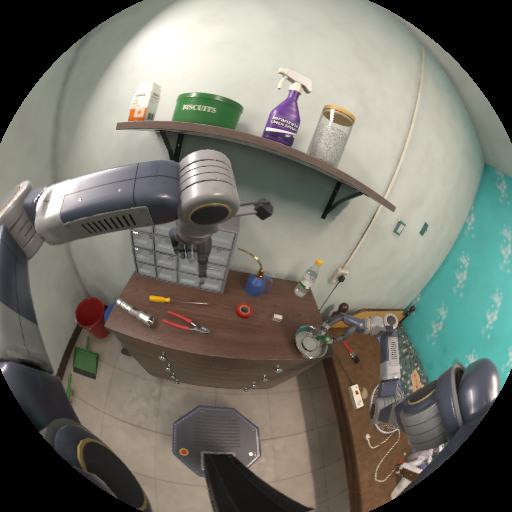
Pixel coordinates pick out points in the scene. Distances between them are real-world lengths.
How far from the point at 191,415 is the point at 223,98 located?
132.9 centimetres

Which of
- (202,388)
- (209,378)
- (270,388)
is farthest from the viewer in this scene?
(270,388)

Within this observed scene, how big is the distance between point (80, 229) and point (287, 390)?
5.054 ft

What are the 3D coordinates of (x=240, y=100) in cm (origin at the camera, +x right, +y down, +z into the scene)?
(-5.4, -54.6, 41.2)

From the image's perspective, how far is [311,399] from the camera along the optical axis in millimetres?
1007

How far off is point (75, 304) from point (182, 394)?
3.617 feet

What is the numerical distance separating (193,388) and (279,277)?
3.336ft

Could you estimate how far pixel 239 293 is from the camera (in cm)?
72.6

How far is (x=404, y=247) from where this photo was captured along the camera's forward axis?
85.0 centimetres

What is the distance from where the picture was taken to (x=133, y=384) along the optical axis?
720 mm

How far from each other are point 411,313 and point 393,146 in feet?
6.17

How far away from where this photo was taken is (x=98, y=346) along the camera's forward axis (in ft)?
2.57

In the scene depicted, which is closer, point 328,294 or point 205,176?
point 205,176

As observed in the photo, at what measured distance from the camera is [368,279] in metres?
0.99

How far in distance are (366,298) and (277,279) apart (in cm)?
84.7

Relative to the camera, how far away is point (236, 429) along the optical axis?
58.2cm

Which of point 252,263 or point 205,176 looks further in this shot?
point 252,263

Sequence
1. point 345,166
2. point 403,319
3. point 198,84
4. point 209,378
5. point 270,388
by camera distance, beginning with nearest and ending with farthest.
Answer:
point 198,84 → point 345,166 → point 209,378 → point 270,388 → point 403,319

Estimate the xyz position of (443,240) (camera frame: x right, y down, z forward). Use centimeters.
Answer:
(172.2, -14.2, 84.5)

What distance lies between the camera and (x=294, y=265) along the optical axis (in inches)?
33.99

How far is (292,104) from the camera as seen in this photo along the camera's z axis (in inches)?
11.38

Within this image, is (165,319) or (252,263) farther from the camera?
(252,263)

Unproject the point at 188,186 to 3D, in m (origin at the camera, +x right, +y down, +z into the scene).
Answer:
(-0.062, -0.064, 0.137)
